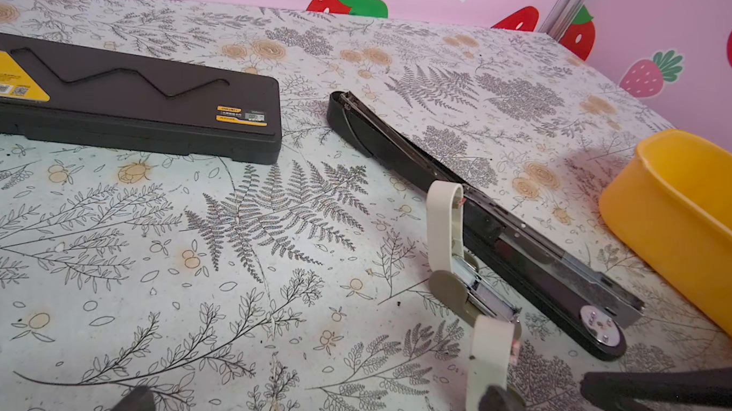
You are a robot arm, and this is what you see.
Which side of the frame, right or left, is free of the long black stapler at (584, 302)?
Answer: left
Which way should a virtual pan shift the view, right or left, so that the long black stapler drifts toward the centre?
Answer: right
